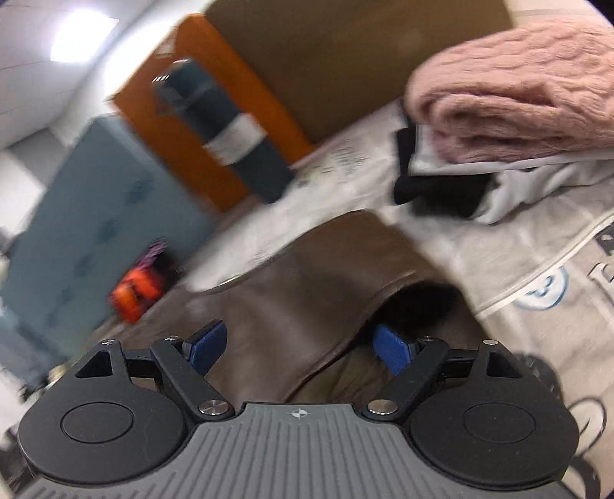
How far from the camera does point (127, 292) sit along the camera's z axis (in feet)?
1.337

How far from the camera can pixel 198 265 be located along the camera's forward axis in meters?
0.412

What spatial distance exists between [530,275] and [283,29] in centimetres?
36.9

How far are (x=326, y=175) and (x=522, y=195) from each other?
221 mm

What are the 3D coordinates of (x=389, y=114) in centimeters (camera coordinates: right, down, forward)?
(12.1, -18.2, 32.5)

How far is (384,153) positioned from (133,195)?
0.354 metres

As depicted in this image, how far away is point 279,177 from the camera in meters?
0.357

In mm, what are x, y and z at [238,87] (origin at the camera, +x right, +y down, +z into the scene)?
(-77, -226, 334)

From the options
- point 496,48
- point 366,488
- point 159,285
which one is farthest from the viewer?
point 159,285

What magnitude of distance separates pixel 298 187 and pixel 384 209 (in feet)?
0.492

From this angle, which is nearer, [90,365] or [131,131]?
[90,365]

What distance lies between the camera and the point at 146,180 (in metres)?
0.376

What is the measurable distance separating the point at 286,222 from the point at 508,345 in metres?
0.248

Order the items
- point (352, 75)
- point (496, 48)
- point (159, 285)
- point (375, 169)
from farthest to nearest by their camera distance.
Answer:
1. point (159, 285)
2. point (352, 75)
3. point (375, 169)
4. point (496, 48)

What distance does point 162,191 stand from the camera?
1.288 ft

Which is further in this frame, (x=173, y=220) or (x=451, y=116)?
(x=173, y=220)

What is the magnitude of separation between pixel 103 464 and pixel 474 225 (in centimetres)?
20.4

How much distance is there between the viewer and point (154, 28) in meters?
2.487

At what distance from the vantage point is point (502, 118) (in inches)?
4.70

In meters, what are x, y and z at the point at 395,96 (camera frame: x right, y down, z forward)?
(0.138, -0.220, 0.338)

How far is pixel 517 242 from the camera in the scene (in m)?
0.131

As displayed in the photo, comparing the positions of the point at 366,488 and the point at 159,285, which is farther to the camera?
the point at 159,285

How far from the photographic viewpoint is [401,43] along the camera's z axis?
27.5 centimetres
